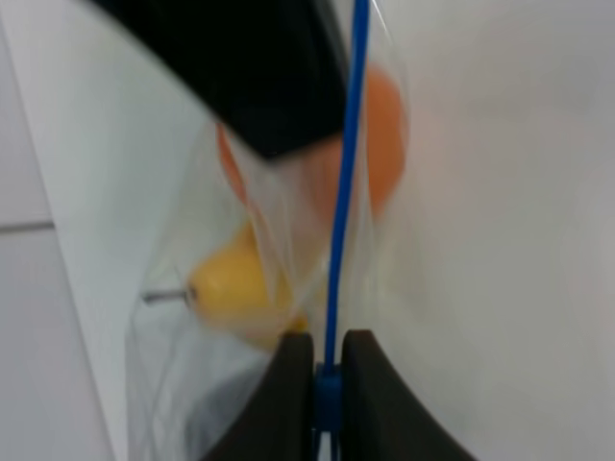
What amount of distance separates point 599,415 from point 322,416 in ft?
0.598

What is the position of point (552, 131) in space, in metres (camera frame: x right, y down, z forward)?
(0.108, -0.042, 0.259)

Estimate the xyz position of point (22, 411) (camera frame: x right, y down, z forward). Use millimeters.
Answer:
(-215, 140, 447)

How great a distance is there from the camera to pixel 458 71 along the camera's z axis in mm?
280

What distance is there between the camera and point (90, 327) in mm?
454

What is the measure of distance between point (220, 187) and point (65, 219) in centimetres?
17.0

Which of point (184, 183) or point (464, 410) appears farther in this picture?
point (184, 183)

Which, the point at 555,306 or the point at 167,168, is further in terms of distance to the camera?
the point at 167,168

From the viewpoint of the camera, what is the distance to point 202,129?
1.224 feet

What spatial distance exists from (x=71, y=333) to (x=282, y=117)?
37.2 centimetres

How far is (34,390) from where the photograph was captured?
447 mm

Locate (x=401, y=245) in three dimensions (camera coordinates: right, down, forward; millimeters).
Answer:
(47, 9, 290)

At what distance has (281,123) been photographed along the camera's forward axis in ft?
0.434

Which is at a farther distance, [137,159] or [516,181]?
[137,159]

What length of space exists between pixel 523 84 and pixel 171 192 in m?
0.229

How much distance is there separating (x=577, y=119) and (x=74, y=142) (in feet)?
1.175

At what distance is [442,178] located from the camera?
28.3 cm

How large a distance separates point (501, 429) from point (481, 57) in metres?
0.170

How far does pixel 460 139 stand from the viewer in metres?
0.280

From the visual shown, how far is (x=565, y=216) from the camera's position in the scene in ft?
0.838

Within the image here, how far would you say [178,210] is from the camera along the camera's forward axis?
0.389 m
